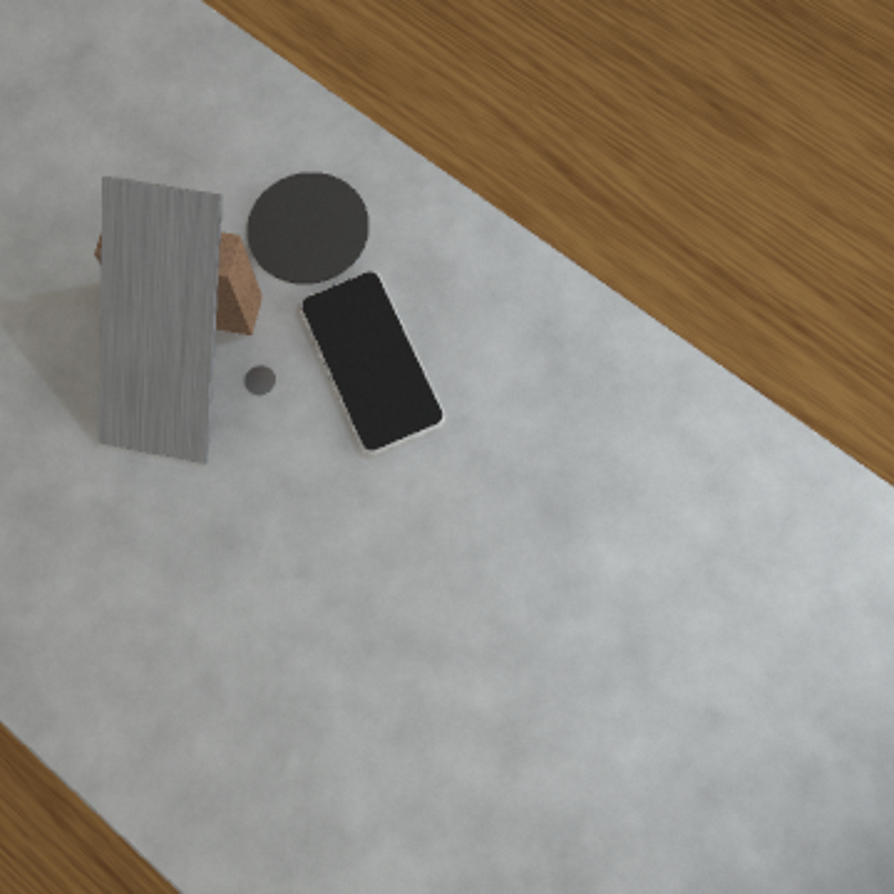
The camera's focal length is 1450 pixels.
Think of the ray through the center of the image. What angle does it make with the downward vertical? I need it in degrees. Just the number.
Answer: 19
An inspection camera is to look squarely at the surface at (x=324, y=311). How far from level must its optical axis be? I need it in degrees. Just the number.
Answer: 90
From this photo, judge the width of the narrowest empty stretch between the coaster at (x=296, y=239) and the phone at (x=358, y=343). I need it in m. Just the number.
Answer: 0.009
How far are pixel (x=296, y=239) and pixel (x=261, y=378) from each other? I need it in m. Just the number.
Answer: 0.123
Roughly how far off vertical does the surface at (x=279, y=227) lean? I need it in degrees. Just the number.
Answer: 90
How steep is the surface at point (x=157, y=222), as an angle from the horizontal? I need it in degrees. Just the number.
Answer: 44
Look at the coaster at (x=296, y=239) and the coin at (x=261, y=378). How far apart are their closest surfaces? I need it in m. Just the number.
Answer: 0.075
